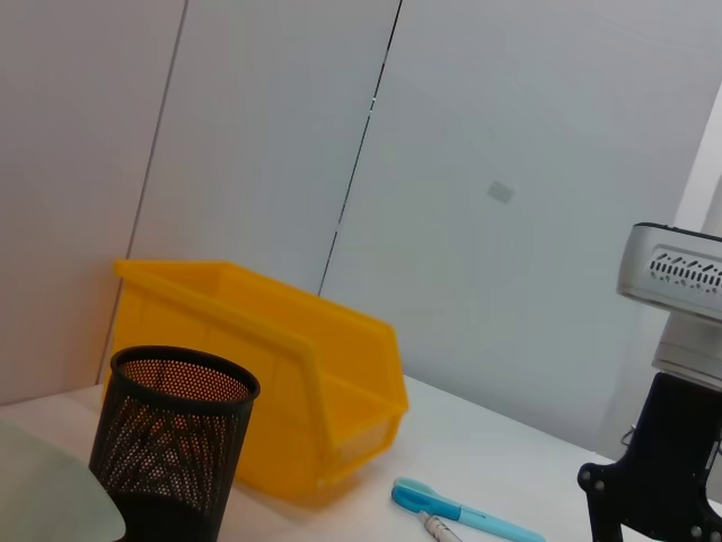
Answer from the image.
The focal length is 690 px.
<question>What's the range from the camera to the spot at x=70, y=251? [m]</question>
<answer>0.522</answer>
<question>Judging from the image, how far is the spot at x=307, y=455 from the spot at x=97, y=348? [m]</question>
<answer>0.227</answer>
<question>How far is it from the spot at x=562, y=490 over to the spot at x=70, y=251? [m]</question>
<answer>0.486</answer>
